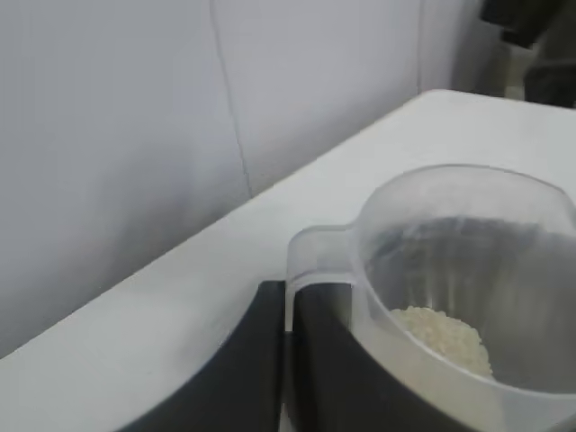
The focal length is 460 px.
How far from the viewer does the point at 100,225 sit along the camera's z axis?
0.529 metres

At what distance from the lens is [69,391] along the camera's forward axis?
1.246 feet

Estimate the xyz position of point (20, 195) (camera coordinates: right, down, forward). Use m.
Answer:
(-0.268, -0.008, 0.460)

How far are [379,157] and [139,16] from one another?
12.72 inches

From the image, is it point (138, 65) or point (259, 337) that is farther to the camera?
point (138, 65)

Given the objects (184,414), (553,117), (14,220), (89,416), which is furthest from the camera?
(553,117)

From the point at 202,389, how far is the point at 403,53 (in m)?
0.853

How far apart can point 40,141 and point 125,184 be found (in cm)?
10.2

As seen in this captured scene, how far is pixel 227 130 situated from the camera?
614 mm

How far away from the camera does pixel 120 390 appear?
37.1cm

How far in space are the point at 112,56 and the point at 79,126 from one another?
79 millimetres

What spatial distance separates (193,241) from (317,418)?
0.467 metres

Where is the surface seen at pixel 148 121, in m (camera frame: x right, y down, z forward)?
(-0.165, -0.094, 0.531)

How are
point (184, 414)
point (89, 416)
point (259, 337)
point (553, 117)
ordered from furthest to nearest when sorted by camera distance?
point (553, 117), point (89, 416), point (259, 337), point (184, 414)

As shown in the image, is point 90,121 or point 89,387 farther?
point 90,121

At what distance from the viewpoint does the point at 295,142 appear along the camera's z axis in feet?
2.331

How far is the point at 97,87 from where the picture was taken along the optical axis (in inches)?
18.83

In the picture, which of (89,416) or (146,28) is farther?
(146,28)

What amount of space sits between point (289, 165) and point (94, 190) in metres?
0.297

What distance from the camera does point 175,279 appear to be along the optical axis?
1.541ft

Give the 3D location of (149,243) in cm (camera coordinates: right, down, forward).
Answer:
(-17.9, 4.9, 58.1)

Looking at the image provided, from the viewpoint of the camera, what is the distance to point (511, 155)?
1.808 feet

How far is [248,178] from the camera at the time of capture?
667 millimetres
